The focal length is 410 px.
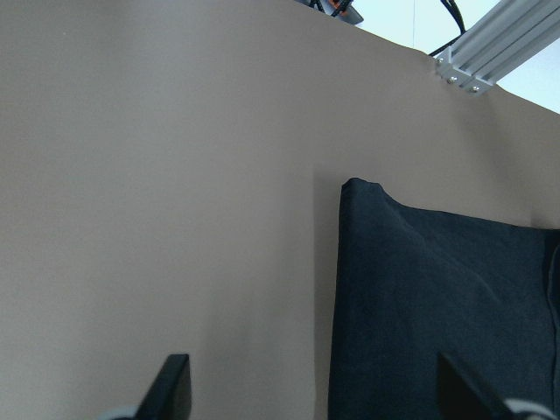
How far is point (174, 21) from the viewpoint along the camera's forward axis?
37.5cm

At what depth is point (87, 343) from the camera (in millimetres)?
255

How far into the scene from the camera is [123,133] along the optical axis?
321 millimetres

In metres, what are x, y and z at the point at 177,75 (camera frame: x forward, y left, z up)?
(0.359, 0.091, 0.120)

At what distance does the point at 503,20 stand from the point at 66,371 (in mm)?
481

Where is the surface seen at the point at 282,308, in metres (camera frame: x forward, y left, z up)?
(0.311, -0.001, -0.073)

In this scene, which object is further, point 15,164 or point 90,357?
point 15,164

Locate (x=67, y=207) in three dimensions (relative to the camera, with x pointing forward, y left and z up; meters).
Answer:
(0.284, 0.148, 0.003)

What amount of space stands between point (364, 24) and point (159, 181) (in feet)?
1.26

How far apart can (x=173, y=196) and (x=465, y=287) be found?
27.4 cm

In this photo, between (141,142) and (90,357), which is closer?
(90,357)

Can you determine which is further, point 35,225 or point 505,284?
point 505,284

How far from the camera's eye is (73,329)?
0.26 meters

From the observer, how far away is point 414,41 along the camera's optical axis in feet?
1.88

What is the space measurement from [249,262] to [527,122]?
402 millimetres

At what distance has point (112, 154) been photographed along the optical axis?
1.020 feet

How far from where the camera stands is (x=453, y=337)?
35.0 centimetres

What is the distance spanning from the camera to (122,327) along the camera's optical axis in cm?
26.5

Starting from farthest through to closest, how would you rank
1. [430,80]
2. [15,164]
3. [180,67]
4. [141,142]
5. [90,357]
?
[430,80] > [180,67] > [141,142] > [15,164] > [90,357]

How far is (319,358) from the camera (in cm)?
30.6

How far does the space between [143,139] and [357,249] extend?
19.9cm

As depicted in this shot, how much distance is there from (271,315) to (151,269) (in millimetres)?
94

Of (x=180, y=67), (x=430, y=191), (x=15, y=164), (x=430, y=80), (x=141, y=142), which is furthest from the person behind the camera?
(x=430, y=80)
